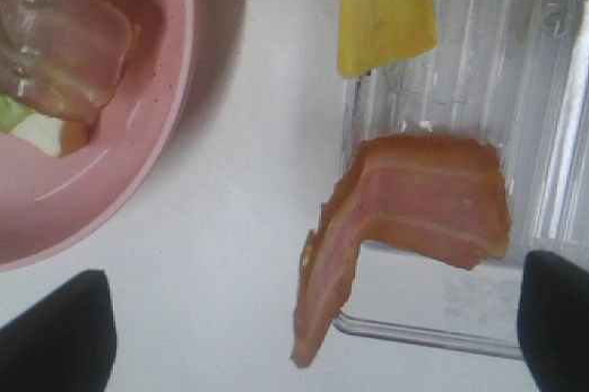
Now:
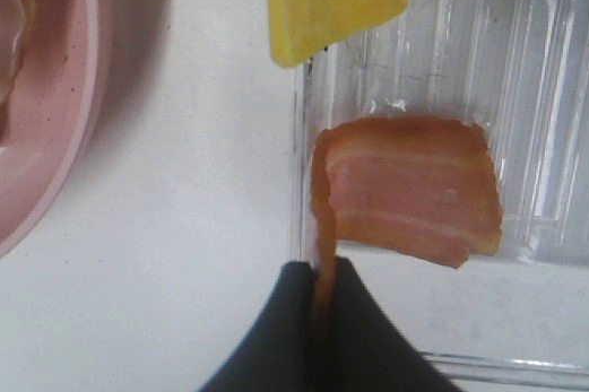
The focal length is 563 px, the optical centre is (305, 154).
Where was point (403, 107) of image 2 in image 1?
[429, 128]
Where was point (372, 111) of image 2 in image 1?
[403, 129]
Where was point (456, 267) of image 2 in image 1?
[469, 269]
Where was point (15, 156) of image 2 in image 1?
[102, 153]
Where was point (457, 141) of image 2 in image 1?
[474, 158]
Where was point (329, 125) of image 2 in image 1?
[366, 138]
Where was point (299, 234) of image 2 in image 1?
hidden
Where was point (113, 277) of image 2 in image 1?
[171, 264]
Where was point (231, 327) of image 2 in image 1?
[269, 315]
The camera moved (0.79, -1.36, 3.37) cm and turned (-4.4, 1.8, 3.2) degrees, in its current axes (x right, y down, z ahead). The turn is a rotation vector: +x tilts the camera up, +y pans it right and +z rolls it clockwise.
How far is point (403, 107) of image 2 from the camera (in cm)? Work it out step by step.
In image 1: (429, 128)
Lens distortion: small
Corrected for the turn = (429, 128) rotated by (4.4, -1.8, -3.2) degrees = (409, 78)
Disparity in y = 78 - 107 = -29 px
Pixels from centre = 78 - 154 = -76 px
Depth = (focal length × move down - pixels from centre × move ahead) / disparity = (563 × (-1.36) - (-76) × 3.37) / (-29) = (-765.68 - (-256.12)) / (-29) = -509.56 / (-29) = 17.6 cm
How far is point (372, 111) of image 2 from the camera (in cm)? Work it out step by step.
In image 1: (403, 129)
Lens distortion: small
Corrected for the turn = (403, 129) rotated by (4.4, -1.8, -3.2) degrees = (383, 81)
Disparity in y = 81 - 111 = -30 px
Pixels from centre = 81 - 154 = -73 px
Depth = (focal length × move down - pixels from centre × move ahead) / disparity = (563 × (-1.36) - (-73) × 3.37) / (-30) = (-765.68 - (-246.01)) / (-30) = -519.67 / (-30) = 17.3 cm
